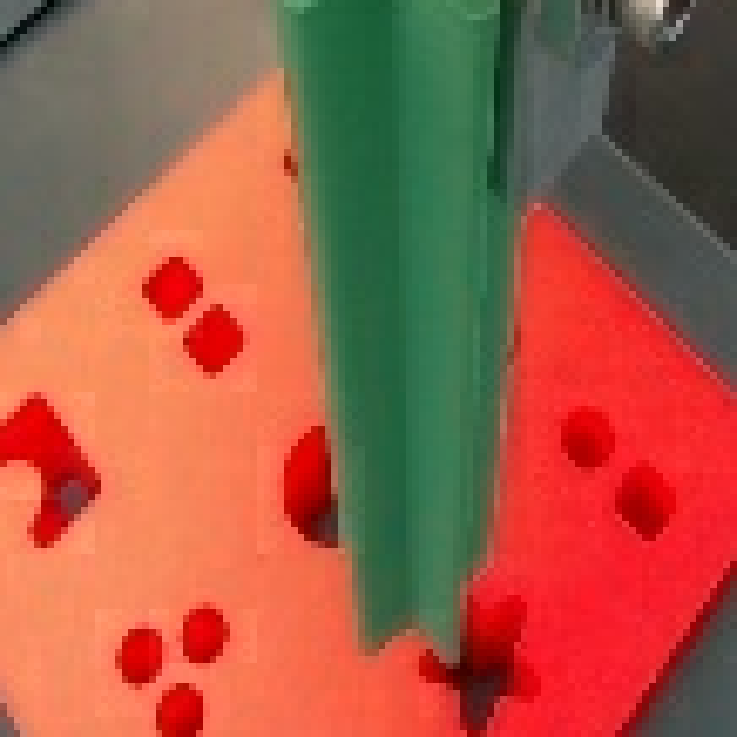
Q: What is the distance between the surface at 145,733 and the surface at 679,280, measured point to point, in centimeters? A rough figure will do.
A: 26 centimeters
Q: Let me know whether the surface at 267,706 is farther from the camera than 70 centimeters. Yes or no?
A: no
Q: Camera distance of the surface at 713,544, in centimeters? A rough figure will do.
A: 35 centimeters
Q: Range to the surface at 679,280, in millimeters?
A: 447 millimeters
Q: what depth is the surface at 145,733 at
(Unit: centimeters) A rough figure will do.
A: 33 centimeters
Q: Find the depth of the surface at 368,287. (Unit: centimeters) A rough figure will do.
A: 15 centimeters
